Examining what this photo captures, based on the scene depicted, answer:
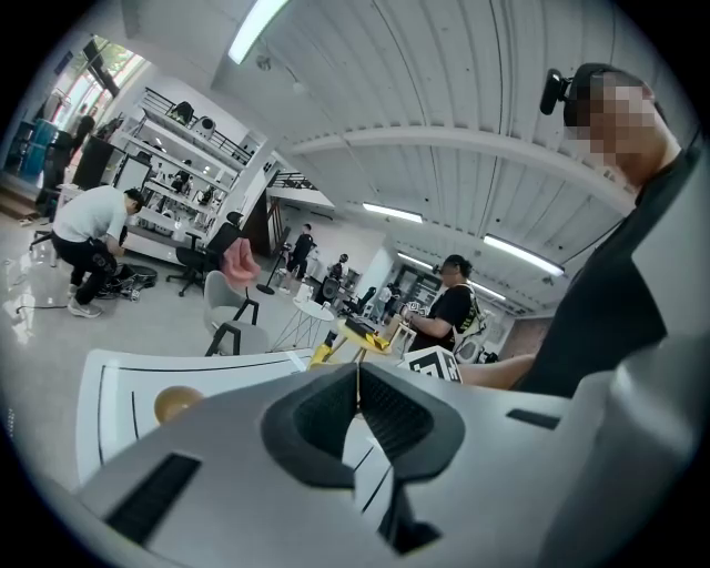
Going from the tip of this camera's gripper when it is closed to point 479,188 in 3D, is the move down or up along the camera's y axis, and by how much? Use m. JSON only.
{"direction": "up", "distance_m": 1.219}

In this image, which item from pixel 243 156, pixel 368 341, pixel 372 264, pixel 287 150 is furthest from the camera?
pixel 243 156

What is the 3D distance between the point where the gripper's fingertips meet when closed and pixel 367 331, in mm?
1497

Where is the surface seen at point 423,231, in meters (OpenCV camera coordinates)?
(1.510, -1.100, 3.517)

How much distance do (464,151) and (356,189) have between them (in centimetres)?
242.4

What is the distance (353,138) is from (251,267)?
2.363 m

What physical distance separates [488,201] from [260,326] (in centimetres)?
344.0

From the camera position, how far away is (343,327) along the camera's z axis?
1.521 m

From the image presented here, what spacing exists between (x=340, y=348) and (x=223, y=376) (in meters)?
2.213

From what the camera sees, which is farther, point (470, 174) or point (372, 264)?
point (372, 264)

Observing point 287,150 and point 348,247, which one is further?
point 348,247

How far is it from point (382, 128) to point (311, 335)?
2.964 meters

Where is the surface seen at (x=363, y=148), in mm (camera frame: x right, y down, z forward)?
(114, -1941, 2080)

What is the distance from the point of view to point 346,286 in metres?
4.455

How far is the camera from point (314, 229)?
514.3 cm

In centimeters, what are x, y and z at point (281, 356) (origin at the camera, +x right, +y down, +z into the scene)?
(-28.8, 29.7, 58.8)

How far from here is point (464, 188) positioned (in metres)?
1.840

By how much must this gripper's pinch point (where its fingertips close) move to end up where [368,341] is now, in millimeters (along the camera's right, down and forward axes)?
(113, 500, 1359)

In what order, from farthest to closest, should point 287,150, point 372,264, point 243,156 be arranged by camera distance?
point 243,156 → point 372,264 → point 287,150

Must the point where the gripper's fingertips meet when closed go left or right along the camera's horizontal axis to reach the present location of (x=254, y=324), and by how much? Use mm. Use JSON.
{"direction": "left", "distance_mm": 846}

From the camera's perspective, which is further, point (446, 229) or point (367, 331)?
point (446, 229)

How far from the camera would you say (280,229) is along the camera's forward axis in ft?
17.410

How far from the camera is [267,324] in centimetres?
214.1

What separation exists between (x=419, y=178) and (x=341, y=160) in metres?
1.451

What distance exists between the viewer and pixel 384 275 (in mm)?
4819

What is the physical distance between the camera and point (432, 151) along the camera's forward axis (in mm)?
1592

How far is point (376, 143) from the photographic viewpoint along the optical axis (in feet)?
5.442
